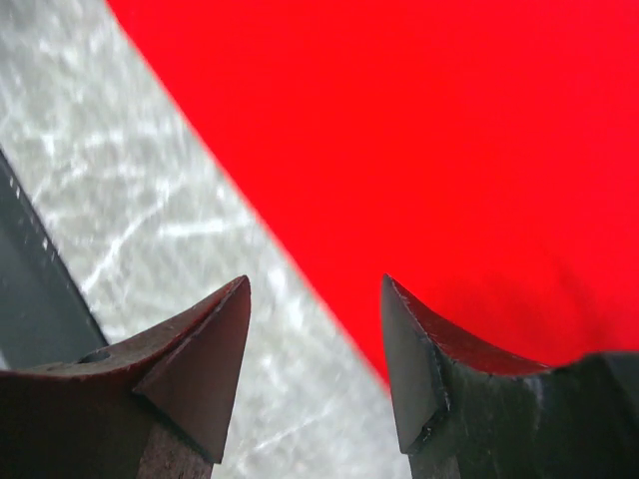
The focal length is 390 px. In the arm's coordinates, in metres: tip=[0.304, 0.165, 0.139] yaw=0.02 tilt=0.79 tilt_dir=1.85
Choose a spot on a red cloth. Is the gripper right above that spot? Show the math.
Red cloth: at (442, 145)
Spot straight below the gripper: (366, 243)
Error right in the picture ~ 0.048 m
Error up in the picture ~ 0.063 m
Picture right, in the arm's axes = (cos(yaw), sin(yaw)) = (cos(0.02), sin(0.02)) = (1.000, 0.020)
Picture up, in the arm's axes = (-sin(yaw), cos(yaw)) = (-0.020, 1.000)
Move = error right * picture right + error up * picture up = 0.048 * (1.000, 0.020) + 0.063 * (-0.020, 1.000) = (0.047, 0.064) m
New position = tip + move = (0.304, 0.165) + (0.047, 0.064) = (0.351, 0.229) m
Distance to move = sqrt(0.047**2 + 0.064**2) = 0.079 m
Lined up (within 0.02 m)? 0.079 >= 0.02, so no
